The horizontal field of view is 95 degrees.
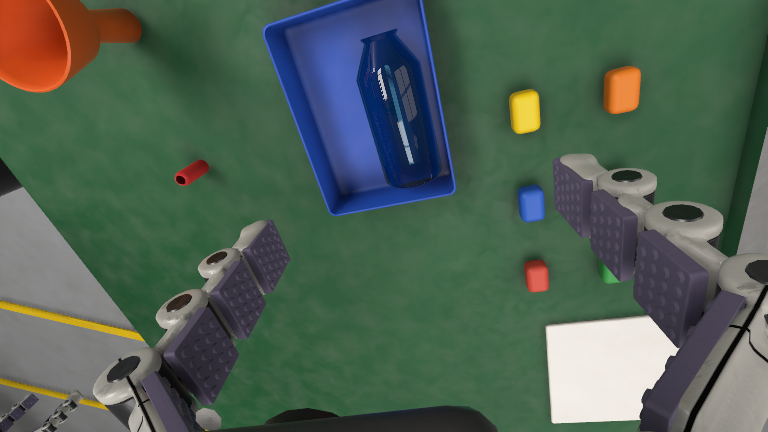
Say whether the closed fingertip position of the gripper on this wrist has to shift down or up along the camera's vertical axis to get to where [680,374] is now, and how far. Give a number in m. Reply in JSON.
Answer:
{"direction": "down", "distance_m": 0.026}

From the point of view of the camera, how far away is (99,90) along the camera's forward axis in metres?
0.460

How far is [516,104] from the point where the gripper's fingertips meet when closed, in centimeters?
30.2

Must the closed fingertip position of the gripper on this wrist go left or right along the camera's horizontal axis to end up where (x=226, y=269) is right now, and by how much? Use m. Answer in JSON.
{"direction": "left", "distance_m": 0.067}

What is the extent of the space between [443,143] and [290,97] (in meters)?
0.189

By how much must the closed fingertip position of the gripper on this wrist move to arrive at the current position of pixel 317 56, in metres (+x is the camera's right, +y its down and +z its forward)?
(-0.087, -0.183, 0.258)

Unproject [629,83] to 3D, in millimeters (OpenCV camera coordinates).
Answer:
(255, -138, 367)

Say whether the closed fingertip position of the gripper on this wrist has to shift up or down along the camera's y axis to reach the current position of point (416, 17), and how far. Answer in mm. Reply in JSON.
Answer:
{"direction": "up", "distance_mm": 212}

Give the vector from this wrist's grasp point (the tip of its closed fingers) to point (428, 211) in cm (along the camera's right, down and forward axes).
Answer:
(5.2, -0.5, 34.4)

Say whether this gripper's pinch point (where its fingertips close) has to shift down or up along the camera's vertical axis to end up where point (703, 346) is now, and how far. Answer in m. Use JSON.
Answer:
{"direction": "down", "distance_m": 0.023}

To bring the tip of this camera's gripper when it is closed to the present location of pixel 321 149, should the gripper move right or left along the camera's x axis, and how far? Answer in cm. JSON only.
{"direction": "left", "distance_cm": 9.0}

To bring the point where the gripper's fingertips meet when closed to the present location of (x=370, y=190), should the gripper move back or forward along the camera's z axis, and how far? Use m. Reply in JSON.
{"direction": "forward", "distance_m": 0.331}

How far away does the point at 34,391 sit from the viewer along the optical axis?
8.010 feet

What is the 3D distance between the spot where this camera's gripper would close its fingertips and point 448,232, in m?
0.367

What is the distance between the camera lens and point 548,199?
0.466 m

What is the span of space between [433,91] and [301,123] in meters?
0.157

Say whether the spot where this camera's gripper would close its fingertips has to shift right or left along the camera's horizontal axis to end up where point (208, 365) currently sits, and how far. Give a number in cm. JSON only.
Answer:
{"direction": "left", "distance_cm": 6.1}

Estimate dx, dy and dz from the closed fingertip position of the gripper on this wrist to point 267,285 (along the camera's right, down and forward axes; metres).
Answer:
(-0.057, 0.029, -0.008)

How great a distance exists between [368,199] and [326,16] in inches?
8.41

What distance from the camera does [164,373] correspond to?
0.093 metres
